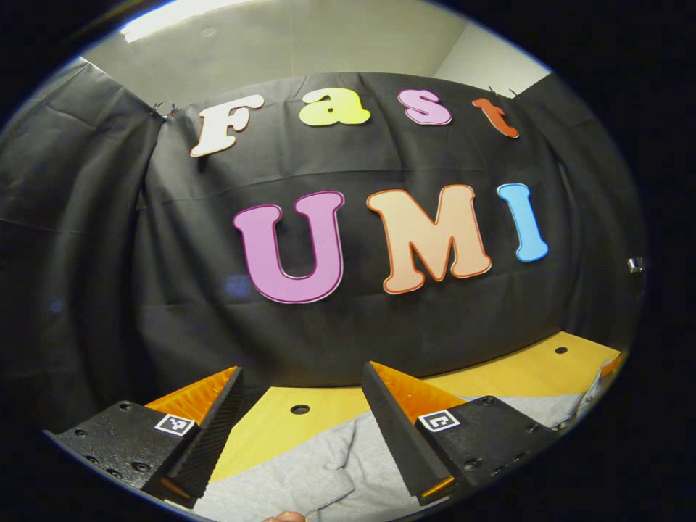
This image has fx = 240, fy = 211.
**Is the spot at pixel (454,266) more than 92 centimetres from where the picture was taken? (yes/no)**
No

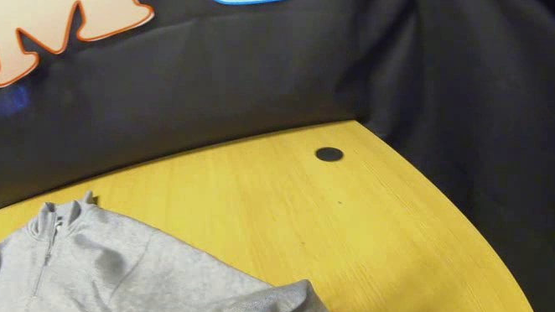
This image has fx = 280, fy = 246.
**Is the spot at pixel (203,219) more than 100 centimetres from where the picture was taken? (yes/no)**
No

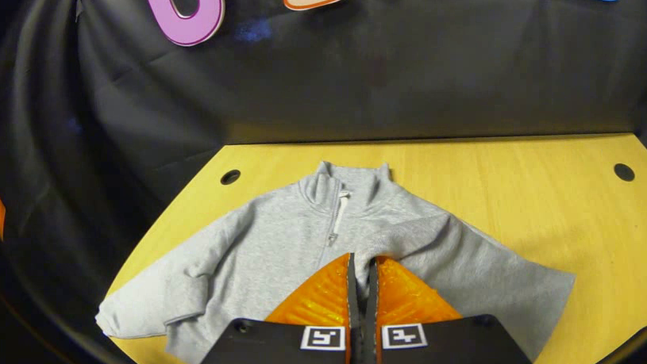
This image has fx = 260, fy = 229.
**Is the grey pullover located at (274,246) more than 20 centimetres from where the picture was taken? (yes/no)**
Yes

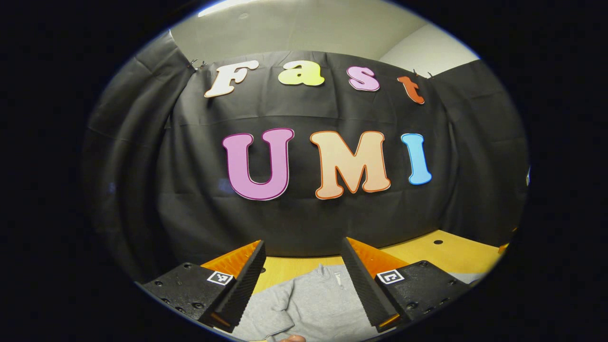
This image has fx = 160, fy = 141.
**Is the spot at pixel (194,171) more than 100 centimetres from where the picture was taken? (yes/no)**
No

